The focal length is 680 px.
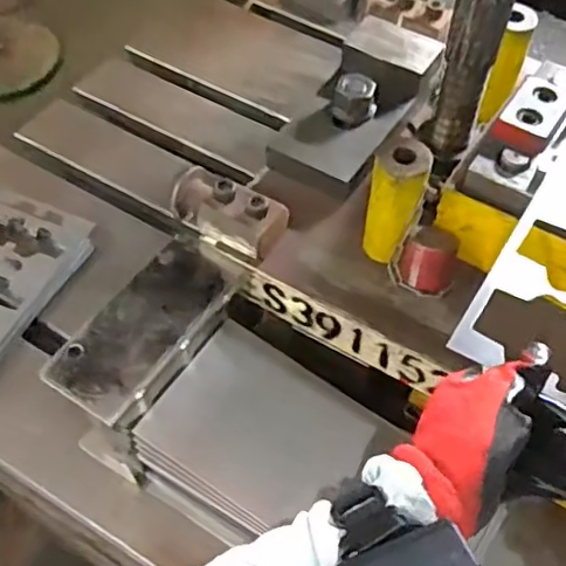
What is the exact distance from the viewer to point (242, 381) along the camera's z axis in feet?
1.730

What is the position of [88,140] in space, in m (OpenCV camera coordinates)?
(-0.224, -0.159, 0.827)

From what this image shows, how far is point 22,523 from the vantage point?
144.4cm

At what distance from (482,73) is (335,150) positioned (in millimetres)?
141

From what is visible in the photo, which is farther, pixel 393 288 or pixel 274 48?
pixel 274 48

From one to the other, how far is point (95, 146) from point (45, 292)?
8.90 inches

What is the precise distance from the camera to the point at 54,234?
73.3cm

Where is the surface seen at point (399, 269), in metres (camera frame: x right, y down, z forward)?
(0.091, -0.008, 0.531)

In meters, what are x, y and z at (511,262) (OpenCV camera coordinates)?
(0.151, -0.012, 0.448)

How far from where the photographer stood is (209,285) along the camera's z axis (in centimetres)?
54.3

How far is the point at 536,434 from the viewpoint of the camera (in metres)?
0.384

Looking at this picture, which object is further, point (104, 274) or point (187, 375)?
point (104, 274)

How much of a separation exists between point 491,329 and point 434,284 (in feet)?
0.185

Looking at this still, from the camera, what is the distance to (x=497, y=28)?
0.492 meters

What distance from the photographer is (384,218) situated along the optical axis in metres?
0.517

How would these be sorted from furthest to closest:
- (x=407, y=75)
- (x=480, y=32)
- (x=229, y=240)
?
(x=407, y=75), (x=229, y=240), (x=480, y=32)

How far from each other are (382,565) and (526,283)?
22.5cm

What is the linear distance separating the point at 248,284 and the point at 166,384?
108 mm

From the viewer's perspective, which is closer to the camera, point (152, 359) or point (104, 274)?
point (152, 359)

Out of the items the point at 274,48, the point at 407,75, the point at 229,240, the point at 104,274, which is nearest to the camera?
the point at 229,240

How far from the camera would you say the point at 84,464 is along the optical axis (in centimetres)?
76.1

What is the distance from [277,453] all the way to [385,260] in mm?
173

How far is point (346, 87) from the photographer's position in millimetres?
614
